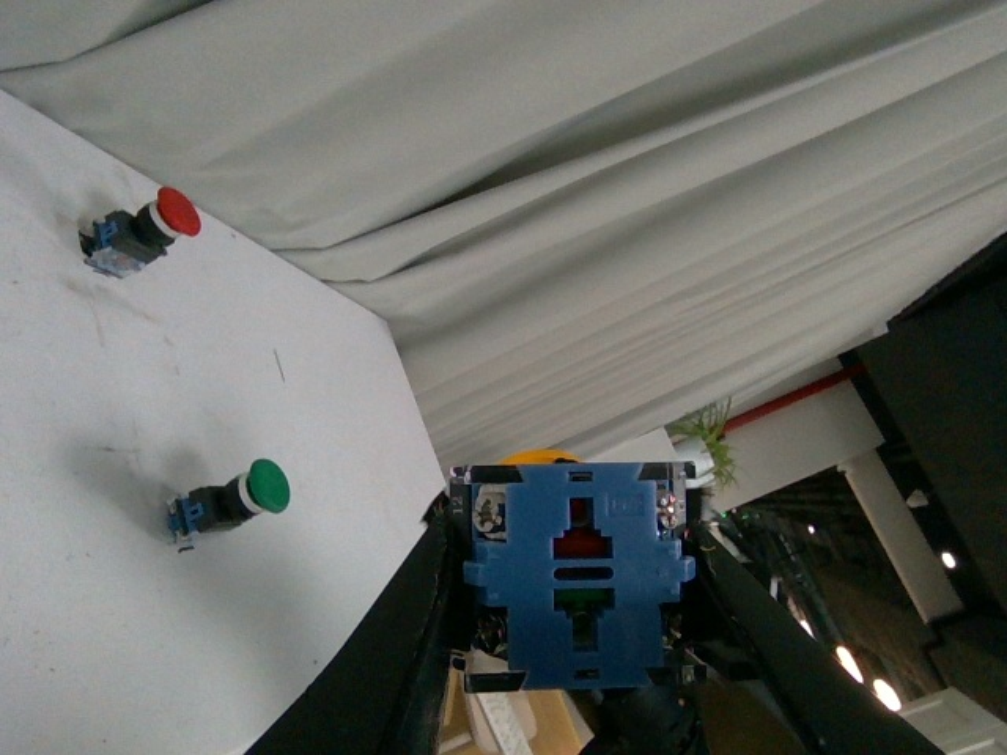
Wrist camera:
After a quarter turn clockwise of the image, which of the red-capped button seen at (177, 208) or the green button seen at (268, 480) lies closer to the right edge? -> The red-capped button
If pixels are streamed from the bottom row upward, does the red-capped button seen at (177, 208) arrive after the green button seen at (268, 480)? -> Yes
